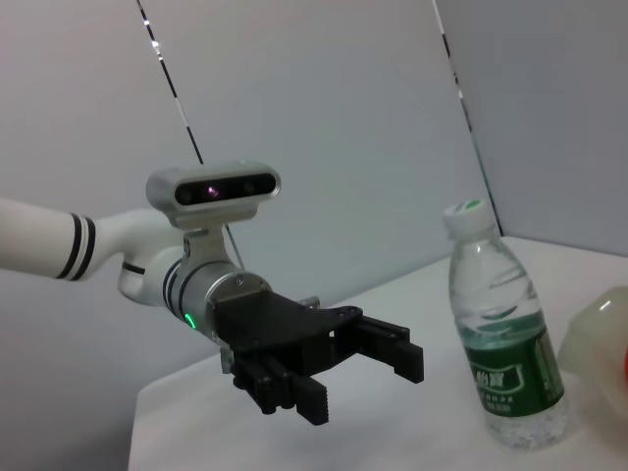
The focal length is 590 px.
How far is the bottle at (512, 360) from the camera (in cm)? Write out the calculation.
Actual size ≈ 17.7 cm
Opposite edges: (462, 203), (539, 445)
Size in pixels = √((539 - 462)² + (445 - 203)²) = 254 px
Distance = focal length × actual size / size in pixels = 590 × 17.7 / 254 = 41.1 cm
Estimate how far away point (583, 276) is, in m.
0.69
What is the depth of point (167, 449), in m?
0.61
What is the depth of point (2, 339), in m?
0.77
